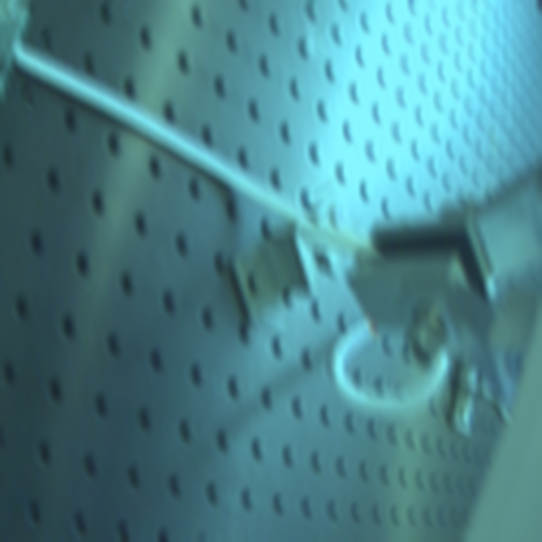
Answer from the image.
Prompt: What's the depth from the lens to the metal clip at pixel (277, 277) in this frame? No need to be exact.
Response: 277 mm

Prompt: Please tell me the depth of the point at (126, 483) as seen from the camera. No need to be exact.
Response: 225 mm

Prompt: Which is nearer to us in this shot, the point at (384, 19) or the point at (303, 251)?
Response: The point at (303, 251)

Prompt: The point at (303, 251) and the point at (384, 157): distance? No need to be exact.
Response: 123 mm

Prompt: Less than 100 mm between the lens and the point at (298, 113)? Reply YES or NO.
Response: NO

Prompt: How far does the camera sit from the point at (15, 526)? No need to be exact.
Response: 190 mm

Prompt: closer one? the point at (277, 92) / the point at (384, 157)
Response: The point at (277, 92)

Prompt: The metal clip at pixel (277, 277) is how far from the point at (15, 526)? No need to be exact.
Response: 185 mm

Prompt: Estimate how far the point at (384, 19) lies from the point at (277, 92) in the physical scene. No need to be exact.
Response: 128 mm

